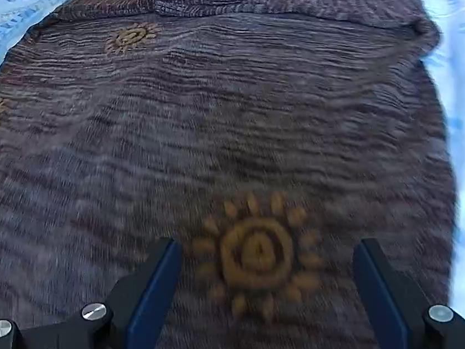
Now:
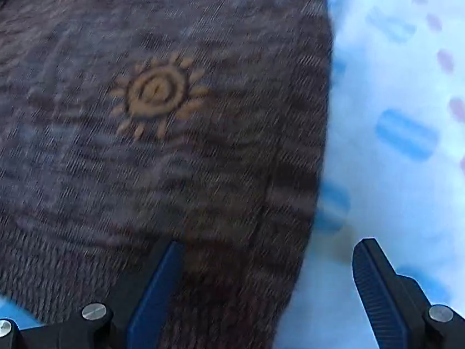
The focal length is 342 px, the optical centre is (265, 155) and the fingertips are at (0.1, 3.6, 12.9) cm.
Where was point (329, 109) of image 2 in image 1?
[451, 290]
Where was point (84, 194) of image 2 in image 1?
out of view
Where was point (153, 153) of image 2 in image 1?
[258, 336]
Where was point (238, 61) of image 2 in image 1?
[358, 225]
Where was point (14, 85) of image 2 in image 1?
[56, 183]
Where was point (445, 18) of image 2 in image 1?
out of view
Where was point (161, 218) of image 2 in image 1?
out of view
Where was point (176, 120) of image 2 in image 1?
[287, 300]
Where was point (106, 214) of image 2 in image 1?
out of view
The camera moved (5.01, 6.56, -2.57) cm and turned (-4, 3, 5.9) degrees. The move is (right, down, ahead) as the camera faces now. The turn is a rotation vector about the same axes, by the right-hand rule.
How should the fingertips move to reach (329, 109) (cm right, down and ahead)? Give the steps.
In image 1: (451, 290)
Lens distortion: too large to triangulate
Depth by eye ≈ 15.6 cm
Right of the camera = (x - centre x) · depth / focal length = (329 - 265) · 15.6 / 342 = 2.9 cm
Down from the camera = (y - centre y) · depth / focal length = (109 - 155) · 15.6 / 342 = -2.1 cm
From the fingertips = (right, down, depth) - fingertips = (2.9, -2.1, 15.6) - (0.1, 3.6, 12.9) = (2.8, -5.7, 2.7) cm
Between the fingers? no
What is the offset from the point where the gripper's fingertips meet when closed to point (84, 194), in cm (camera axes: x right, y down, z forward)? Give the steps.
In image 1: out of view, so can't triangulate
Depth by eye ≈ 14.6 cm
Right of the camera ≈ -8.6 cm
Down from the camera ≈ 1.9 cm
From the fingertips = (right, down, depth) - fingertips = (-8.6, 1.9, 14.6) - (0.1, 3.6, 12.9) = (-8.7, -1.7, 1.7) cm
Between the fingers? no
